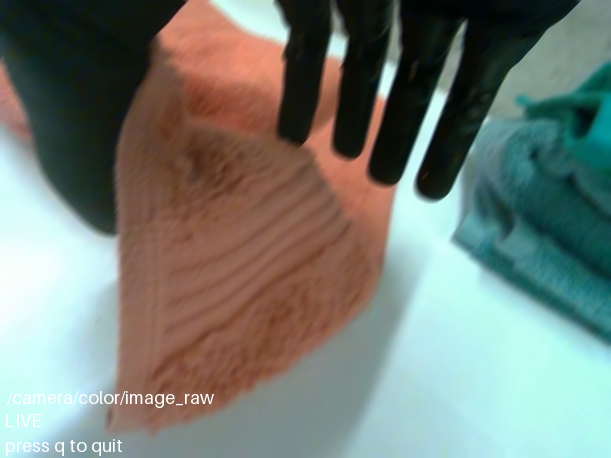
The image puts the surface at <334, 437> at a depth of 5.1 inches.
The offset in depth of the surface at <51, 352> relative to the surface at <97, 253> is -1.1 inches.
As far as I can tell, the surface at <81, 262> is 6.1 inches from the camera.
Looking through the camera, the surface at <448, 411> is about 5.8 inches away.
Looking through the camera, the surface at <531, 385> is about 6.8 inches away.
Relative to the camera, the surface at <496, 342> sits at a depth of 7.3 inches.
